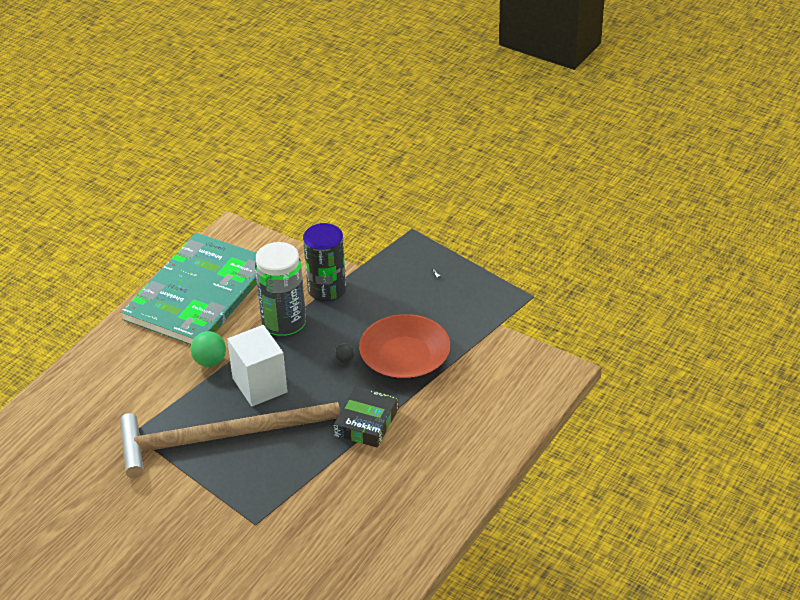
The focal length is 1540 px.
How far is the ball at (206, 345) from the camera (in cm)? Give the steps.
Physical span ≈ 5.6 cm
Edge pixels: (200, 333), (216, 364)
Span in pixels = sqrt((216 - 200)^2 + (364 - 333)^2) = 35 px
Depth = focal length * physical span / span in pixels = 1540 * 5.6 / 35 = 246.4 cm
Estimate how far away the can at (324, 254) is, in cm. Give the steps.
Physical span ≈ 13.2 cm
Edge pixels: (322, 223), (327, 300)
Span in pixels = sqrt((327 - 322)^2 + (300 - 223)^2) = 77 px
Depth = focal length * physical span / span in pixels = 1540 * 13.2 / 77 = 264.0 cm
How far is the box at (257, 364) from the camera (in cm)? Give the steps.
Physical span ≈ 11.0 cm
Edge pixels: (245, 332), (270, 398)
Span in pixels = sqrt((270 - 245)^2 + (398 - 332)^2) = 71 px
Depth = focal length * physical span / span in pixels = 1540 * 11.0 / 71 = 238.6 cm
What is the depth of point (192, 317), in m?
2.548
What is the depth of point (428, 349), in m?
2.496
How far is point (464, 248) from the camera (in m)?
3.662
